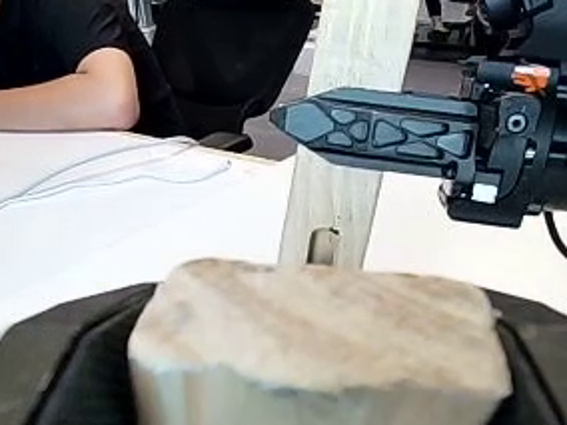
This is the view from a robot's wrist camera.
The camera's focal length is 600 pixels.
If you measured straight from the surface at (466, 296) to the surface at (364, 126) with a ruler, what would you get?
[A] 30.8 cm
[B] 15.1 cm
[B] 15.1 cm
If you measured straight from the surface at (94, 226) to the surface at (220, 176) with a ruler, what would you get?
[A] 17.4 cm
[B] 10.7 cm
[A] 17.4 cm
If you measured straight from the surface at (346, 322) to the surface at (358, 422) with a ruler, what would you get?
1.3 cm
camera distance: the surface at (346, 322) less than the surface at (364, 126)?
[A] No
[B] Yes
[B] Yes
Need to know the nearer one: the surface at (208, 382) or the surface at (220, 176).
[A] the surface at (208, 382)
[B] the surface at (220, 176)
[A] the surface at (208, 382)
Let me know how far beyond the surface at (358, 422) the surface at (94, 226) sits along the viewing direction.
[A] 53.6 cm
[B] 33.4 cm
[A] 53.6 cm
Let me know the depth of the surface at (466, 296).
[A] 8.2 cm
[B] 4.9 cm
[A] 8.2 cm
